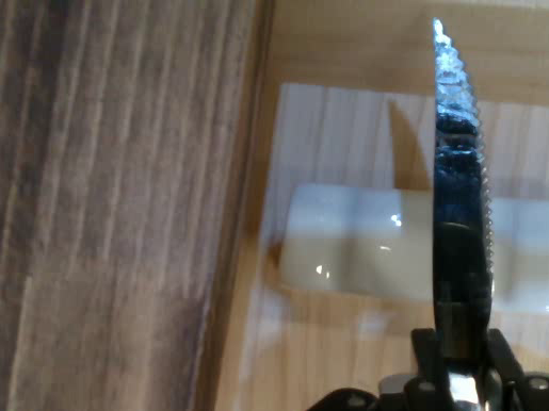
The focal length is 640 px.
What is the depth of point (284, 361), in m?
0.266
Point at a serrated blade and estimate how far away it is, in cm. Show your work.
Position in the image: (463, 240)
Edges: (434, 191), (487, 191)
Apparent size = 487 - 434 = 53 px
True size ~ 1.4 cm
Depth = focal length * true size / apparent size = 640 * 1.4 / 53 = 16.9 cm
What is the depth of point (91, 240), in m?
0.162
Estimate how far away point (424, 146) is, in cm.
25.9
